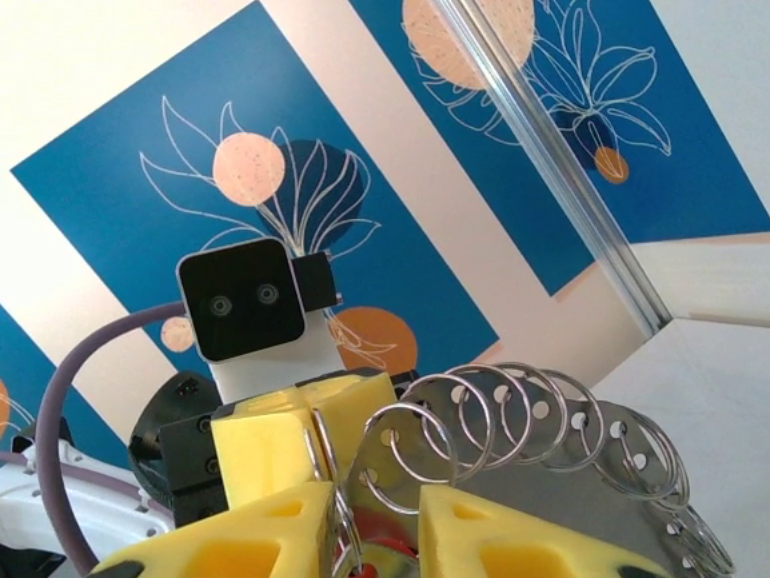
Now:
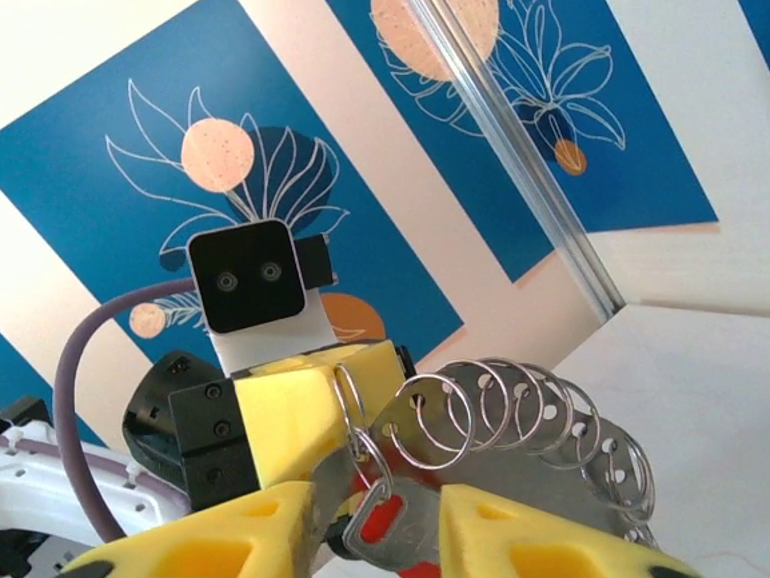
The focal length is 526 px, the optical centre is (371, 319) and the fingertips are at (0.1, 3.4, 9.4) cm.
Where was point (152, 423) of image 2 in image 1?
[157, 448]
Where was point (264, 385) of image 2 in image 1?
[240, 427]
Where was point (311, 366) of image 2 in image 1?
[290, 407]
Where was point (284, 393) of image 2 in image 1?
[260, 437]
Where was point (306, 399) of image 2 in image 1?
[281, 444]
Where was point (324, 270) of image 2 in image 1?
[327, 290]
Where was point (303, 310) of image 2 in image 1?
[303, 334]
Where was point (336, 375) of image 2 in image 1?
[313, 420]
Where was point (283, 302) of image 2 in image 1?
[281, 326]
